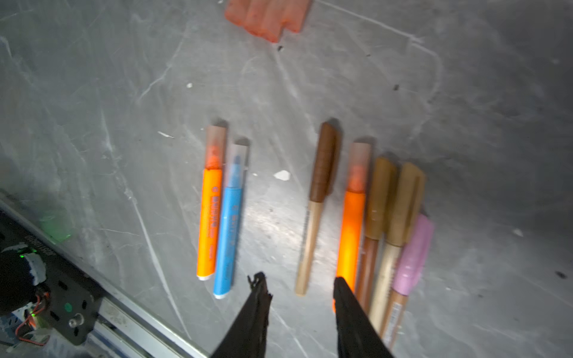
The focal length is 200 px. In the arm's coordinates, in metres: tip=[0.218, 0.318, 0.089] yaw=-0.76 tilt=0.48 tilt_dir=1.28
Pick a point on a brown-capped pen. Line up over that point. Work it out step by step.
Brown-capped pen: pixel (316, 201)
Spot straight below the gripper: (316, 237)
Error right in the image ≈ 0.000 m
Error up in the image ≈ 0.028 m
Image right, in the arm's axes = (cos(yaw), sin(yaw)) = (cos(-0.76), sin(-0.76)) = (0.725, -0.689)
Image up, in the arm's axes = (-sin(yaw), cos(yaw)) = (0.689, 0.725)
Move = error right × image right + error up × image up = 0.000 × (0.725, -0.689) + 0.028 × (0.689, 0.725) = (0.019, 0.020) m
Target = tip + move = (0.218, 0.318) + (0.019, 0.020) = (0.237, 0.338) m
Length of the move = √(0.019² + 0.020²) = 0.028 m
Already lined up (within 0.02 m)? 0.028 ≥ 0.02, so no
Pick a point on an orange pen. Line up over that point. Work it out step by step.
Orange pen: pixel (209, 223)
Spot straight below the gripper: (316, 237)
Error right in the image ≈ -0.095 m
Error up in the image ≈ 0.005 m
Image right, in the arm's axes = (cos(yaw), sin(yaw)) = (cos(-0.76), sin(-0.76)) = (0.725, -0.689)
Image up, in the arm's axes = (-sin(yaw), cos(yaw)) = (0.689, 0.725)
Move = error right × image right + error up × image up = -0.095 × (0.725, -0.689) + 0.005 × (0.689, 0.725) = (-0.065, 0.069) m
Target = tip + move = (0.218, 0.318) + (-0.065, 0.069) = (0.153, 0.387) m
Length of the move = √((-0.065)² + 0.069²) = 0.095 m
Already lined up (within 0.02 m)? 0.095 ≥ 0.02, so no
